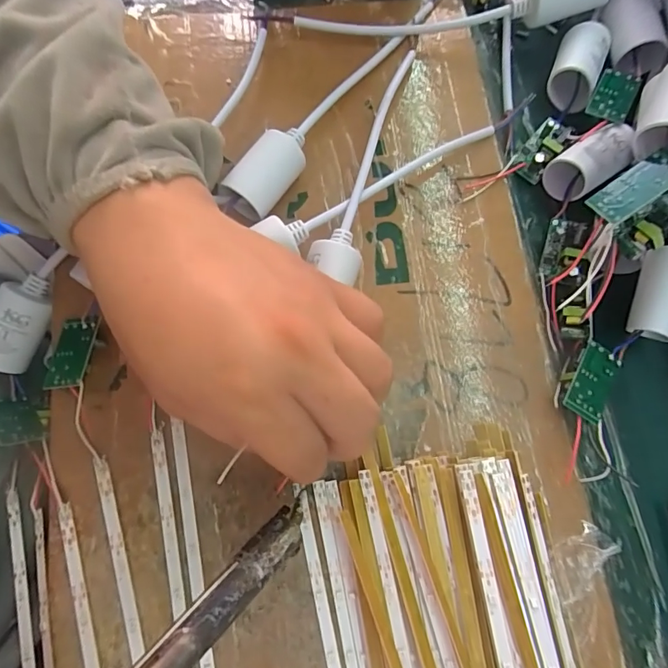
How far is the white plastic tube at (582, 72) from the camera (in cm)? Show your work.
Opposite edges: (594, 20), (561, 111)
Actual span ~ 5.7 cm
Span in the image = sqrt((594 - 561)**2 + (111 - 20)**2) = 97 px
Focal length ~ 440 px
Depth = focal length * actual span / span in the image = 440 * 5.7 / 97 = 25.9 cm
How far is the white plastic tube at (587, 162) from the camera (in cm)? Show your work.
Opposite edges: (545, 191), (633, 131)
Actual span ~ 6.0 cm
Span in the image = sqrt((633 - 545)**2 + (191 - 131)**2) = 107 px
Depth = focal length * actual span / span in the image = 440 * 6.0 / 107 = 24.7 cm
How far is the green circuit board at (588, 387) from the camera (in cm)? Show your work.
Opposite edges: (605, 348), (579, 416)
Actual span ~ 3.7 cm
Span in the image = sqrt((605 - 579)**2 + (416 - 348)**2) = 73 px
Depth = focal length * actual span / span in the image = 440 * 3.7 / 73 = 22.3 cm
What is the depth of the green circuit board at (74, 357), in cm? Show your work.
Opposite edges: (81, 318), (59, 389)
Actual span ~ 3.7 cm
Span in the image = sqrt((81 - 59)**2 + (389 - 318)**2) = 74 px
Depth = focal length * actual span / span in the image = 440 * 3.7 / 74 = 22.0 cm
